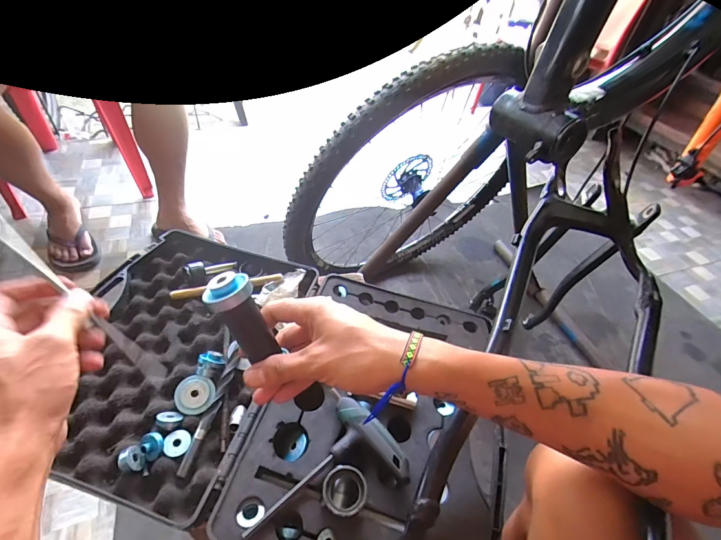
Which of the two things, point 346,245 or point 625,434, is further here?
point 346,245

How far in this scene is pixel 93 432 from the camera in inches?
14.64

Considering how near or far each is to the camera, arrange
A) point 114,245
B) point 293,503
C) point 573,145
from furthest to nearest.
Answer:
point 114,245 > point 573,145 > point 293,503

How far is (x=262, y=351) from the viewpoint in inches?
11.81

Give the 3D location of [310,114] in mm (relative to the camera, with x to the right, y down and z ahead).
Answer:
(-273, -844, 1958)

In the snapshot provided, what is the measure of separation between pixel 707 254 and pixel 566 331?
854 mm

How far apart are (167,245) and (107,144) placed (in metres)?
1.364

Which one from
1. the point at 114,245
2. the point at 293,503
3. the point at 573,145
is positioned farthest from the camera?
the point at 114,245

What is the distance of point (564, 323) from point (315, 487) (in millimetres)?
975

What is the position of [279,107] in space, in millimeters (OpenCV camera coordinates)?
(-448, -894, 1990)

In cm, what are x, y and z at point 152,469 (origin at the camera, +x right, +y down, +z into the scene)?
(-20.2, 19.5, 35.3)

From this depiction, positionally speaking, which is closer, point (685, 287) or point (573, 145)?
point (573, 145)

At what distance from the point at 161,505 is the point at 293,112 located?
1969mm

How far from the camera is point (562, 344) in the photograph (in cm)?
104.4

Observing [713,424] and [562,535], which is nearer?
[713,424]

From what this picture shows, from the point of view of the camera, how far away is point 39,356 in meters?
0.261

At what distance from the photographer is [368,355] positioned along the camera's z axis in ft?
0.872

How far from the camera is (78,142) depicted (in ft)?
5.050

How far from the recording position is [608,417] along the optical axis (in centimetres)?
23.8

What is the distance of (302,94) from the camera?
6.598ft

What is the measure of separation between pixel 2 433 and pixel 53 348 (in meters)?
0.058

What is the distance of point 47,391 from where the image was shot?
252 mm

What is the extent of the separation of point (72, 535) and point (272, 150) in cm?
145.8
